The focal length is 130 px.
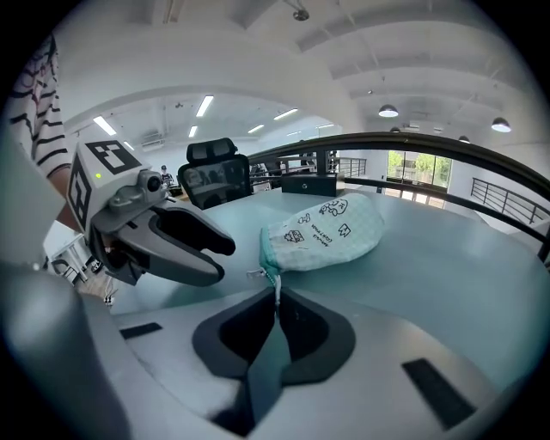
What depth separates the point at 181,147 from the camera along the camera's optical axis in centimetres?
378.1

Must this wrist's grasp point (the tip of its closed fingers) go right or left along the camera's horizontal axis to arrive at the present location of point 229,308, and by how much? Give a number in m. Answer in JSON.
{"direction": "left", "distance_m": 0.021}

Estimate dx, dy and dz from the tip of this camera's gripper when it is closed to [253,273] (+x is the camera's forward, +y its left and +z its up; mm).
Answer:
(58, 24, -14)

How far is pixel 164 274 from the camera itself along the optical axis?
0.261ft

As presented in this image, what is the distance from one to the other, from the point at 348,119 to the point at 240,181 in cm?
483.5

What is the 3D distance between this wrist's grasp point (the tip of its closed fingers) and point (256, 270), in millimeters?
71

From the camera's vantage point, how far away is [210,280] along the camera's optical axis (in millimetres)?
97

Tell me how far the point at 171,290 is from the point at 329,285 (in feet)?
0.694

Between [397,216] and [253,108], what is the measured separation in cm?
516.1

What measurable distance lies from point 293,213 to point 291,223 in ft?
0.473

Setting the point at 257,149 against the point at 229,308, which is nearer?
the point at 229,308

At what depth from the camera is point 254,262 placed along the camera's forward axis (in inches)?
7.48

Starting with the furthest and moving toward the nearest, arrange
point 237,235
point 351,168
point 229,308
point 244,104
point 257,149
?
point 257,149 > point 351,168 > point 244,104 > point 237,235 > point 229,308

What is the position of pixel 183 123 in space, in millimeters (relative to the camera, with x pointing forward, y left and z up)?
(3081, 3045, 3259)

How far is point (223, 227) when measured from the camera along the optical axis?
321mm

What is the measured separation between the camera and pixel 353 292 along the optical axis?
124mm

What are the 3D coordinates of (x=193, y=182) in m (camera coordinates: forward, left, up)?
(0.826, 0.598, 0.291)

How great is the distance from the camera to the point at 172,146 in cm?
358.6

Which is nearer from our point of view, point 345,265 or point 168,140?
point 345,265

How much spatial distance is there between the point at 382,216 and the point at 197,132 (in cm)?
575.4

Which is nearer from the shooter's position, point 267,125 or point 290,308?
point 290,308

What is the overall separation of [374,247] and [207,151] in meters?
1.084

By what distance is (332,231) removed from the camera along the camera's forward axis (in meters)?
0.182

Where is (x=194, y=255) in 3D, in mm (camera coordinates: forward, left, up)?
(101, 72, -29)

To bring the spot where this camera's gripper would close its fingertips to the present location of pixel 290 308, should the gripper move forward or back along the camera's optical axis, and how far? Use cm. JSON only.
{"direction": "back", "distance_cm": 2.1}

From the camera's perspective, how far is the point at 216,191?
914mm

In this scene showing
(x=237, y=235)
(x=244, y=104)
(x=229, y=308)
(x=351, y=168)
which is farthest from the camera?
(x=351, y=168)
